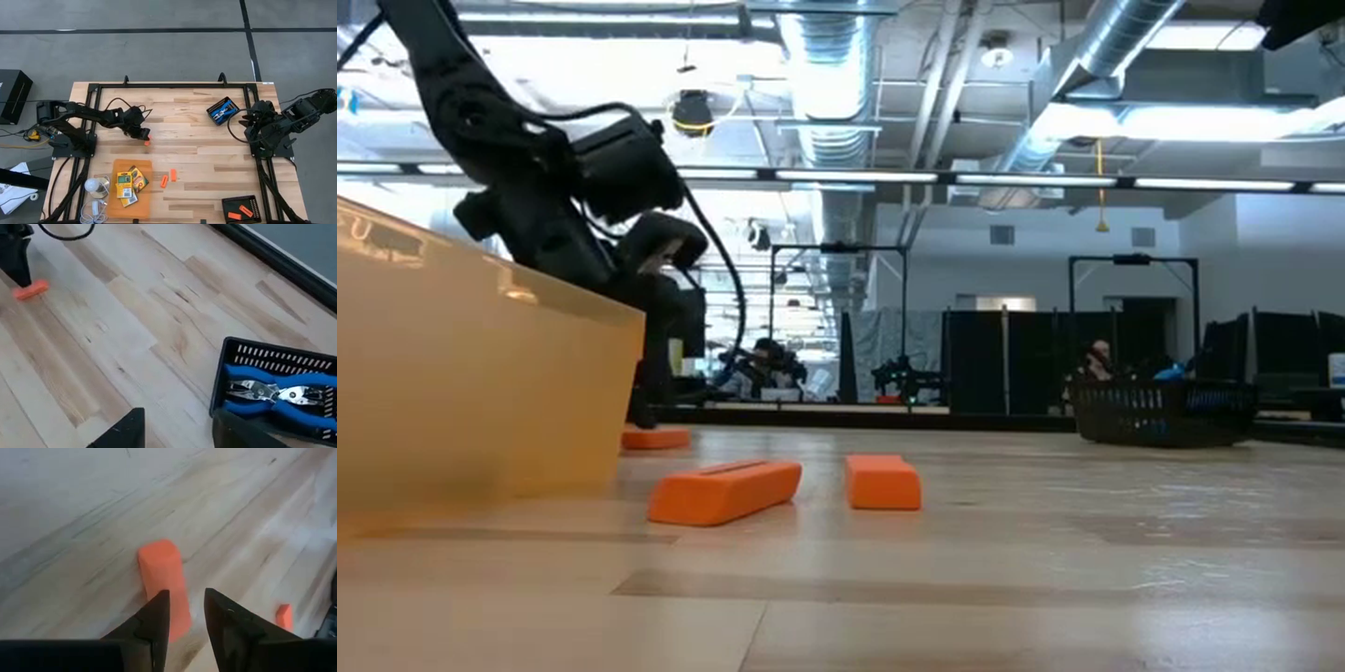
Is 60cm more than the distance from the fingertips to the black tray seen at (286, 354)? Yes or no? Answer: Yes
